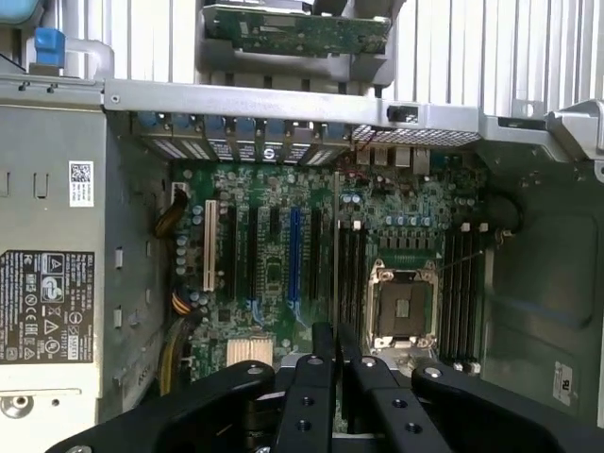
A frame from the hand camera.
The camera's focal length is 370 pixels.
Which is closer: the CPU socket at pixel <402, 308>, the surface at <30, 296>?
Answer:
The surface at <30, 296>
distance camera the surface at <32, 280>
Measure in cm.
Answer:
20 centimeters
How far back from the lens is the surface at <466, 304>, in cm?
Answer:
39 centimeters
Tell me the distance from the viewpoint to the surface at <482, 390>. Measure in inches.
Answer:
4 inches
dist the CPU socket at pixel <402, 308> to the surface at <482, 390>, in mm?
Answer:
300 millimeters
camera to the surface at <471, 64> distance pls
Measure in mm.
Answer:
415 millimeters
